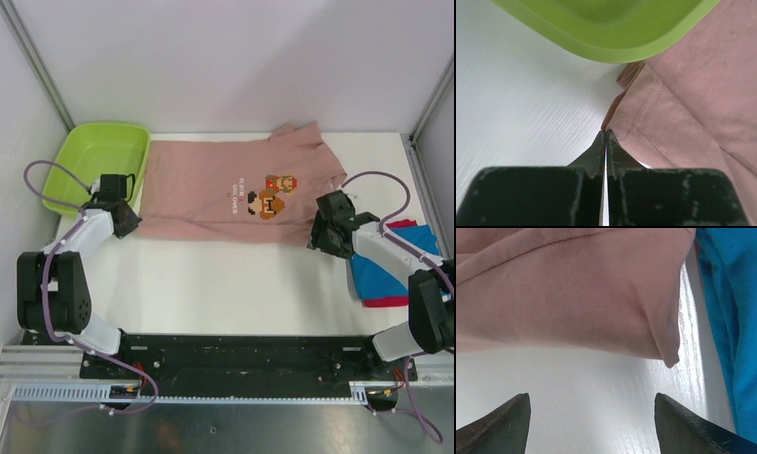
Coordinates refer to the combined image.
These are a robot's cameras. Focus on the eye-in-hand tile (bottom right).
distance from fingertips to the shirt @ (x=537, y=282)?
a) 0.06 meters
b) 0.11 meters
a
